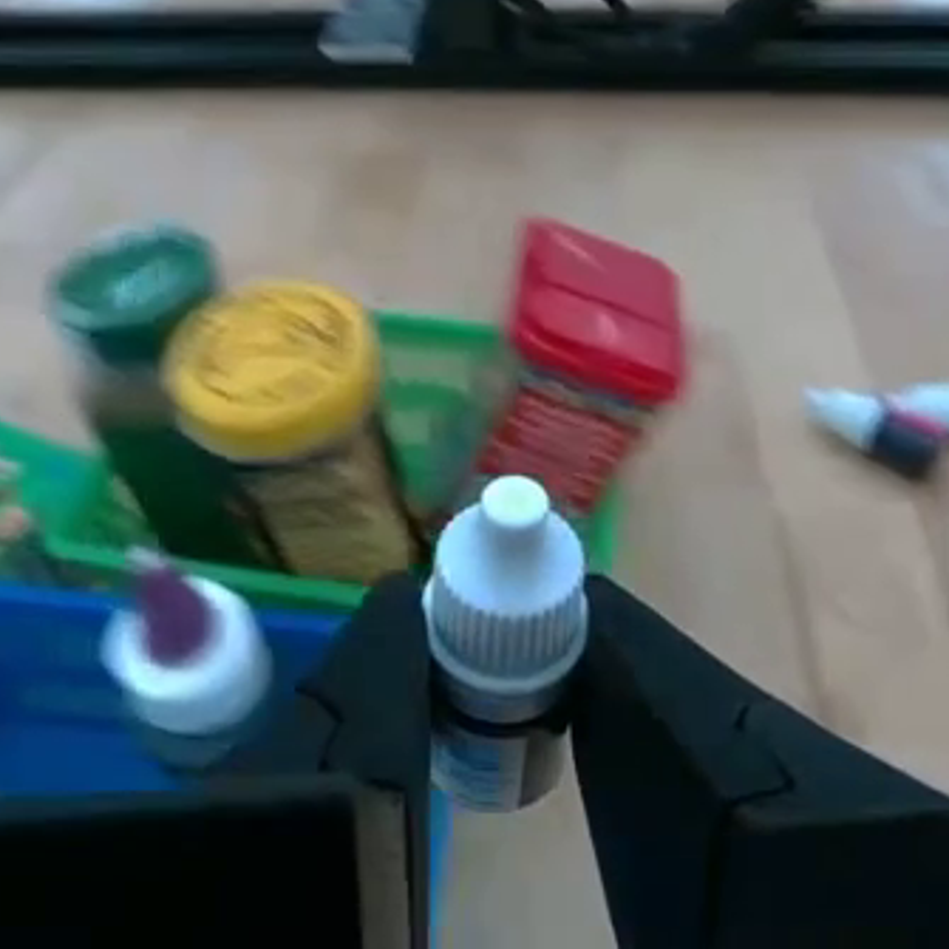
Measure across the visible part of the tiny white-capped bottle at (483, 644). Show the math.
Physical span ≈ 1.5 cm
Opposite edges: (429, 648), (584, 638)
Span in the image = √((584 - 429)² + (648 - 638)²) = 155 px
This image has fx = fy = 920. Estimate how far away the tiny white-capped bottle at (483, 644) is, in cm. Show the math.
Distance = focal length · physical span / span in the image = 920 · 1.5 / 155 = 8.9 cm
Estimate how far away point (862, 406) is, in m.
0.318
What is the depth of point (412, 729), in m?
0.068
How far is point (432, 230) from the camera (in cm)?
43.1
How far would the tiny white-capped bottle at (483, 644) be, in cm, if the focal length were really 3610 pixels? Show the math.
Distance = focal length · physical span / span in the image = 3610 · 1.5 / 155 = 34.9 cm
